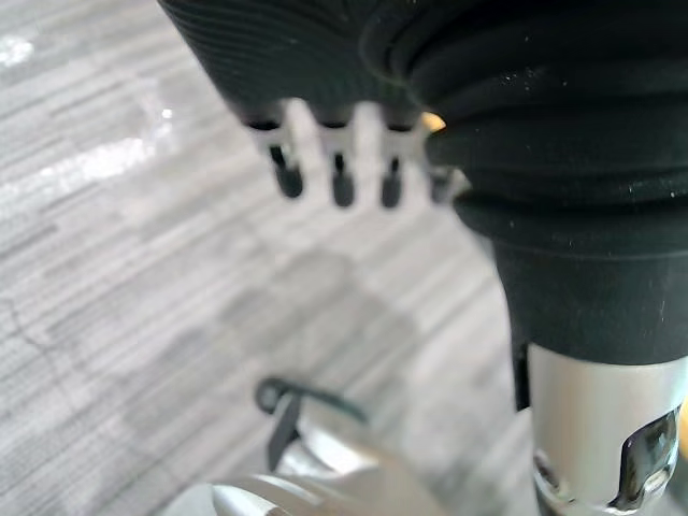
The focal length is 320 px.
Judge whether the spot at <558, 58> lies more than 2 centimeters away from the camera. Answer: Yes.
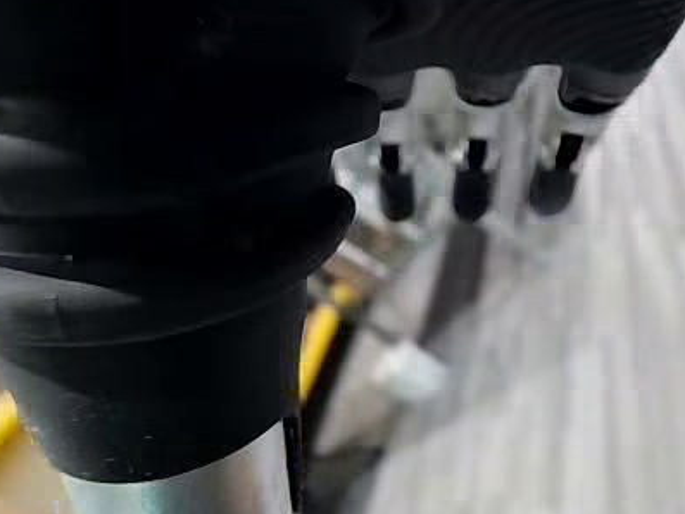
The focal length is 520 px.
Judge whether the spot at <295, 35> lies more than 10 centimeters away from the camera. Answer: No.
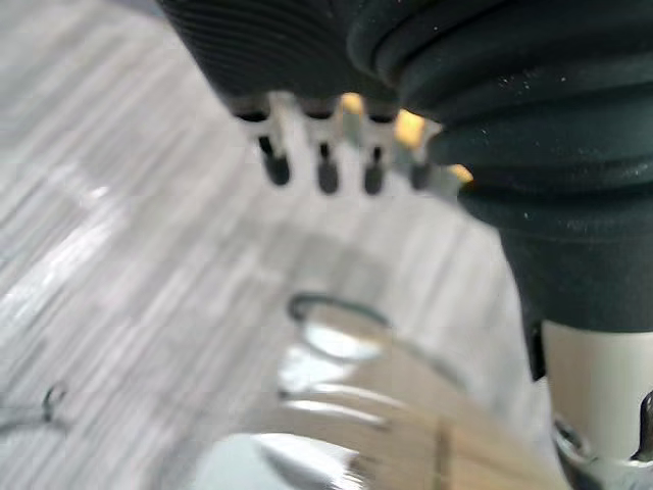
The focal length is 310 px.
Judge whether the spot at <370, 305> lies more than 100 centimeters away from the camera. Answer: No.
